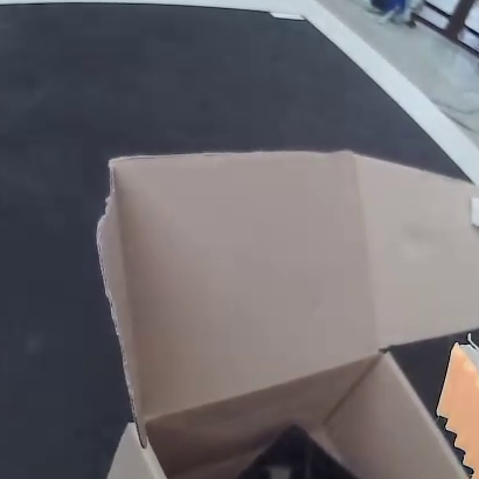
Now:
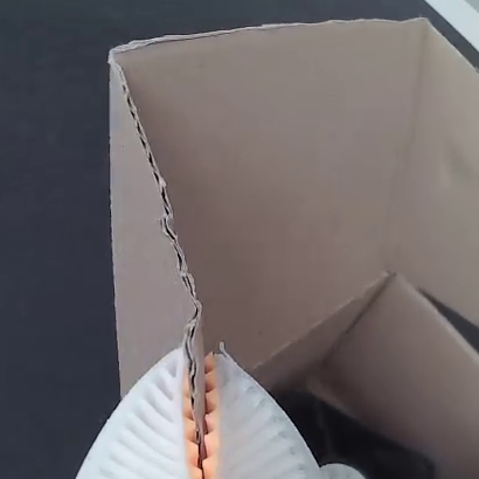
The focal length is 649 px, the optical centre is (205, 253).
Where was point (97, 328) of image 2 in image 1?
hidden
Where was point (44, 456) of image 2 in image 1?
[100, 457]
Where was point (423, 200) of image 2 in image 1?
[407, 280]
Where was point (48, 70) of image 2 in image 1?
hidden
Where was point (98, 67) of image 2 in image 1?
hidden
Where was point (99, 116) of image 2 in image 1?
hidden
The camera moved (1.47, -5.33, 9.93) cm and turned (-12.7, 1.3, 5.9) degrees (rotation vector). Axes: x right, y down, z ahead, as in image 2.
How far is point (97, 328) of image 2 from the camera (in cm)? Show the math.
Same point in image 1: hidden, so can't triangulate
Depth ~ 34.7 cm
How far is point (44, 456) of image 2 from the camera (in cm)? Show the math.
Same point in image 1: (100, 457)
Lens distortion: too large to triangulate
Depth ~ 29.9 cm
